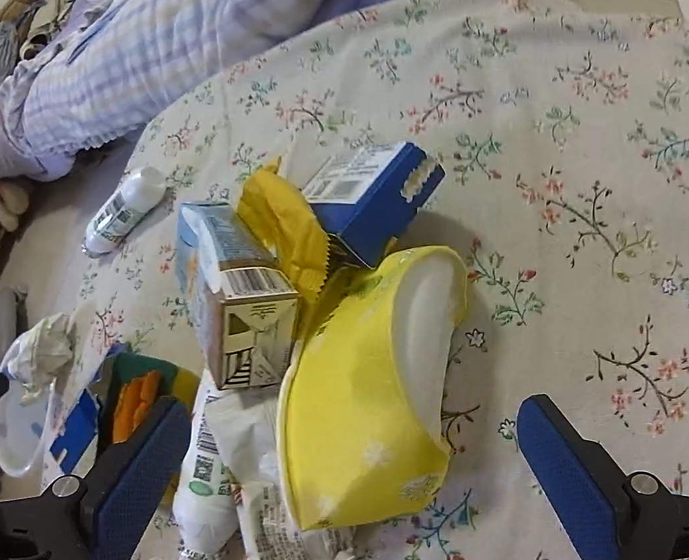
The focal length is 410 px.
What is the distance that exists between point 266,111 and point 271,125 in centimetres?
2.3

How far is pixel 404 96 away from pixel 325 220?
6.04 inches

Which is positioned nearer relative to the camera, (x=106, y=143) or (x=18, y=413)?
(x=18, y=413)

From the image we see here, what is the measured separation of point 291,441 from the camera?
0.153 metres

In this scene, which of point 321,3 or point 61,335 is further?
point 321,3

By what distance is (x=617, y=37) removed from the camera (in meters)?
0.215

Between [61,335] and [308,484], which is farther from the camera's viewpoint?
[61,335]

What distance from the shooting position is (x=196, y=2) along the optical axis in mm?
407

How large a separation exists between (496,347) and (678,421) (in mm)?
100

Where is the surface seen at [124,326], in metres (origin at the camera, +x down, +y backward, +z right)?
(0.037, -0.296, -0.179)

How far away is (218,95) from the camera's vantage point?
36.9cm

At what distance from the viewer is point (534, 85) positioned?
0.766ft

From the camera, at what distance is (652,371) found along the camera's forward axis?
145 mm

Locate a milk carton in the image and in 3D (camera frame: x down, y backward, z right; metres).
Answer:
[237, 293], at (0.005, -0.159, -0.043)

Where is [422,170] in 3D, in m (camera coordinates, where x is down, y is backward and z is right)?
(-0.048, -0.174, 0.034)

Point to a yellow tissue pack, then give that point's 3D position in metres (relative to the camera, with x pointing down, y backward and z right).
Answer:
(373, 402), at (0.040, -0.128, 0.009)

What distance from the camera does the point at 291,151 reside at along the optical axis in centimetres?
29.1

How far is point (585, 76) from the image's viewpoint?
0.221 metres

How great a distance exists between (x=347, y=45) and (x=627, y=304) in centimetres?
29.3
